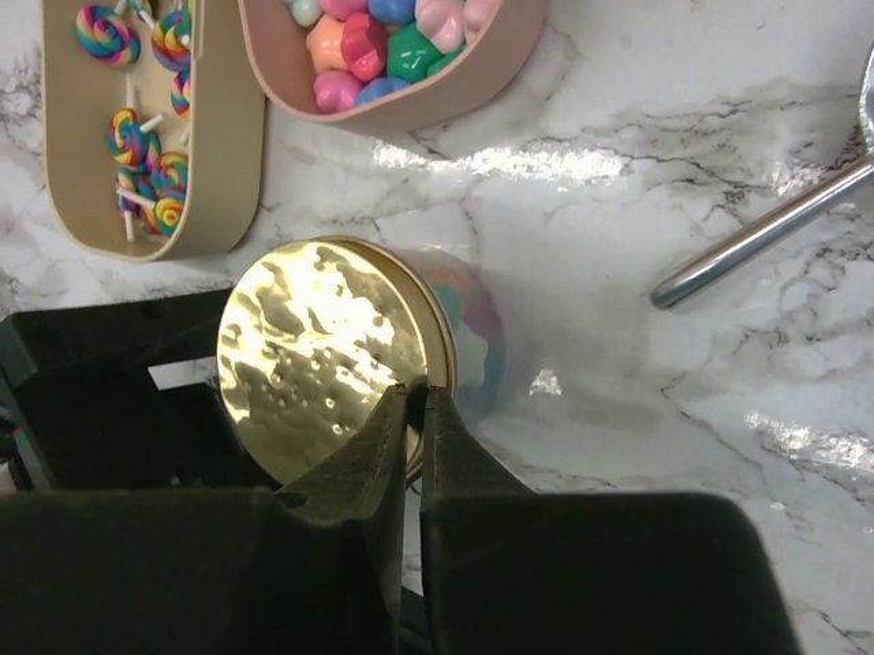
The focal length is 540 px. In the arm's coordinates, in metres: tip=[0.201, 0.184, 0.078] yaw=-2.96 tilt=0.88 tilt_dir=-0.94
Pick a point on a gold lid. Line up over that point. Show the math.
Gold lid: pixel (329, 324)
Spot straight below the gripper: (481, 374)
Offset right in the picture ≈ -0.030 m
Offset up in the picture ≈ 0.021 m
Picture right, in the arm's axes = (cos(yaw), sin(yaw)) = (cos(-2.96), sin(-2.96)) = (-0.984, -0.181)
Picture up, in the arm's axes = (-sin(yaw), cos(yaw)) = (0.181, -0.984)
Move = offset right · picture right + offset up · picture up = -0.030 · (-0.984, -0.181) + 0.021 · (0.181, -0.984) = (0.033, -0.015) m
Target = tip + move = (0.201, 0.184) + (0.033, -0.015) = (0.234, 0.169) m
Length of the move = √(0.033² + (-0.015)²) = 0.036 m
Lined up before the move (within 0.02 m)? 0.036 ≥ 0.02, so no
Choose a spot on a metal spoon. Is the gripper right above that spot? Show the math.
Metal spoon: pixel (759, 235)
Spot straight below the gripper: (481, 374)
Offset right in the picture ≈ 0.083 m
Offset up in the picture ≈ 0.045 m
Picture right, in the arm's axes = (cos(yaw), sin(yaw)) = (cos(-2.96), sin(-2.96)) = (-0.984, -0.181)
Picture up, in the arm's axes = (-sin(yaw), cos(yaw)) = (0.181, -0.984)
Move = offset right · picture right + offset up · picture up = 0.083 · (-0.984, -0.181) + 0.045 · (0.181, -0.984) = (-0.074, -0.059) m
Target = tip + move = (0.201, 0.184) + (-0.074, -0.059) = (0.127, 0.125) m
Length of the move = √((-0.074)² + (-0.059)²) = 0.095 m
Lined up (within 0.02 m)? 0.095 ≥ 0.02, so no
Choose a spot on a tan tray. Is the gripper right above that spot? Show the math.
Tan tray: pixel (83, 89)
Spot straight below the gripper: (481, 374)
Offset right in the picture ≈ -0.200 m
Offset up in the picture ≈ 0.126 m
Picture right, in the arm's axes = (cos(yaw), sin(yaw)) = (cos(-2.96), sin(-2.96)) = (-0.984, -0.181)
Picture up, in the arm's axes = (-sin(yaw), cos(yaw)) = (0.181, -0.984)
Move = offset right · picture right + offset up · picture up = -0.200 · (-0.984, -0.181) + 0.126 · (0.181, -0.984) = (0.220, -0.088) m
Target = tip + move = (0.201, 0.184) + (0.220, -0.088) = (0.421, 0.096) m
Length of the move = √(0.220² + (-0.088)²) = 0.237 m
Lined up (within 0.02 m)? 0.237 ≥ 0.02, so no
